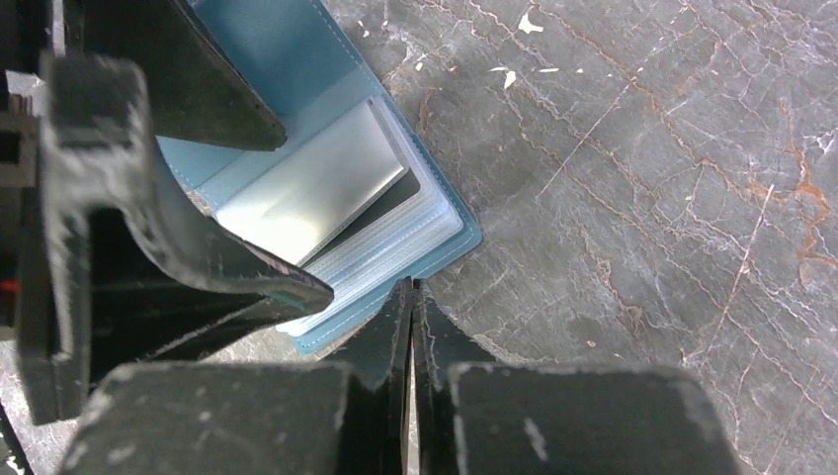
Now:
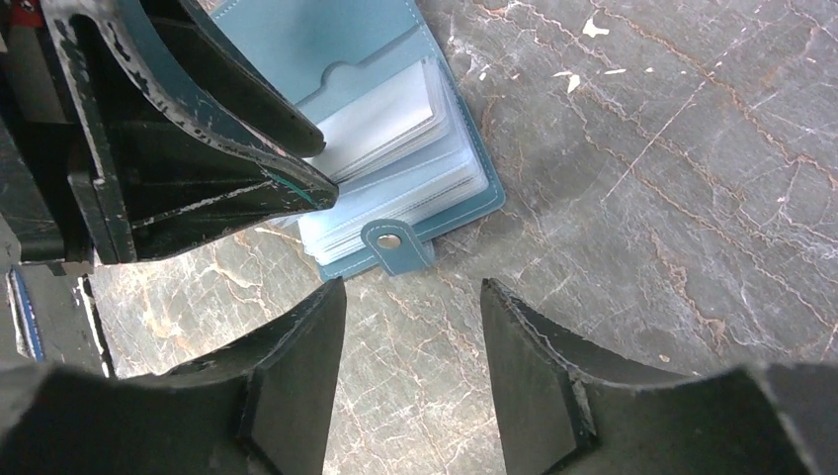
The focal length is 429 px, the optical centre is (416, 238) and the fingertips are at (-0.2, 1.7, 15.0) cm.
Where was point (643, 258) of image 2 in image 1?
[574, 252]
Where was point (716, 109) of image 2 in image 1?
[638, 112]
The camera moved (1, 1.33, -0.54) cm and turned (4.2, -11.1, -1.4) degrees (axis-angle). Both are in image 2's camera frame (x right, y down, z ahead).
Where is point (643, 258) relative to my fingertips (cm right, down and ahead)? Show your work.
Same point in image 1: (574, 252)
Lens distortion: small
With the camera's turn undone = (574, 252) rotated by (-4.2, 11.1, 1.4) degrees = (677, 292)
Parallax in x = 677 − 643 = 34 px
Pixels from centre = 677 − 416 = 261 px
Depth = (focal length × move right − pixels from centre × move ahead) / parallax = (429 × 1 − 261 × (-0.54)) / 34 = (429 − (-140.94)) / 34 = 569.94 / 34 = 16.8 cm
Right of the camera = (x − centre x) × depth / focal length = (643 − 416) × 16.8 / 429 = 8.9 cm
Down from the camera = (y − centre y) × depth / focal length = (258 − 238) × 16.8 / 429 = 0.8 cm
Offset = (right, down, depth) − fingertips = (8.9, 0.8, 16.8) − (-0.2, 1.7, 15.0) = (9.1, -0.9, 1.8) cm
Is that point where the fingertips would close? no
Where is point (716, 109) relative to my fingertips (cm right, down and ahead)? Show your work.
Same point in image 1: (638, 112)
Lens distortion: small
With the camera's turn undone = (638, 112) rotated by (-4.2, 11.1, 1.4) degrees = (754, 138)
Parallax in x = 754 − 716 = 38 px
Pixels from centre = 754 − 416 = 338 px
Depth = (focal length × move right − pixels from centre × move ahead) / parallax = (429 × 1 − 338 × (-0.54)) / 38 = (429 − (-182.52)) / 38 = 611.52 / 38 = 16.1 cm
Right of the camera ≈ 11.4 cm
Down from the camera ≈ -4.9 cm
Offset = (right, down, depth) − fingertips = (11.4, -4.9, 16.1) − (-0.2, 1.7, 15.0) = (11.6, -6.6, 1.1) cm
Is that point where the fingertips would close? no
